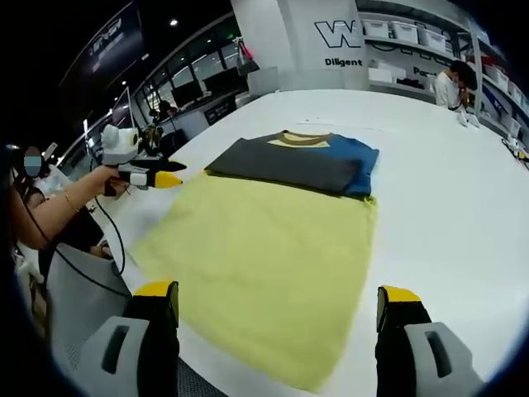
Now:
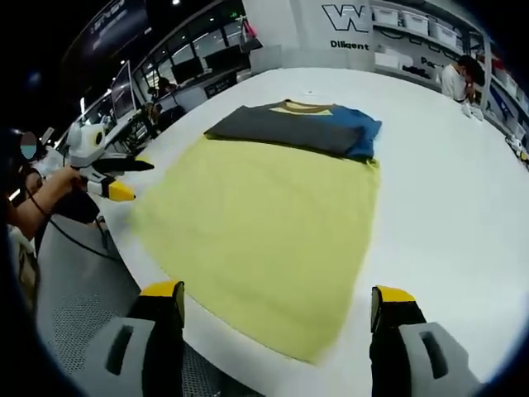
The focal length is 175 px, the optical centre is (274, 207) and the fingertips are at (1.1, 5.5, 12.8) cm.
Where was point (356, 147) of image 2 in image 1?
[354, 184]
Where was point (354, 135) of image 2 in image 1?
[351, 169]
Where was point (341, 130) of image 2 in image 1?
[338, 164]
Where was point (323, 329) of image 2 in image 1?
[322, 359]
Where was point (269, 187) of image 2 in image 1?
[269, 230]
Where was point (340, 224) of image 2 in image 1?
[338, 266]
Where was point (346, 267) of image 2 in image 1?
[344, 303]
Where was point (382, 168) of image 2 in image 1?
[378, 205]
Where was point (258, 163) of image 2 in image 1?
[258, 204]
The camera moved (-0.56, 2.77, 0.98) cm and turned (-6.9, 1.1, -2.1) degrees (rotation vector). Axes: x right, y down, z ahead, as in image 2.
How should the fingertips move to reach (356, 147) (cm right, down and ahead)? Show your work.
Match in image 1: (354, 184)
Lens distortion: too large to triangulate
Depth by eye ≈ 22.6 cm
Right of the camera ≈ 12.1 cm
Down from the camera ≈ -8.8 cm
From the fingertips = (right, down, depth) - fingertips = (12.1, -8.8, 22.6) - (1.1, 5.5, 12.8) = (11.0, -14.3, 9.8) cm
Between the fingers? no
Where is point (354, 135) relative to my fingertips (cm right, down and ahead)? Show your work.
Match in image 1: (351, 169)
Lens distortion: too large to triangulate
Depth by eye ≈ 24.3 cm
Right of the camera ≈ 12.9 cm
Down from the camera ≈ -11.6 cm
From the fingertips = (right, down, depth) - fingertips = (12.9, -11.6, 24.3) - (1.1, 5.5, 12.8) = (11.8, -17.1, 11.5) cm
Between the fingers? no
